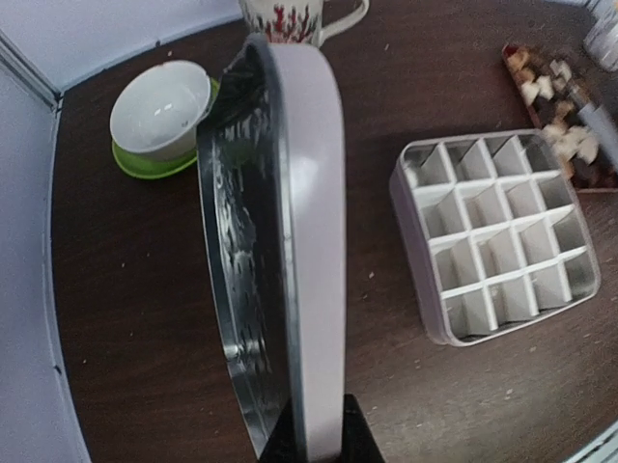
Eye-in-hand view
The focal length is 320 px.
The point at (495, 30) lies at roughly 0.393 m from the camera.
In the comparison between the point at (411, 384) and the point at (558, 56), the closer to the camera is the point at (411, 384).
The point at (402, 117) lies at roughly 0.348 m from the camera.
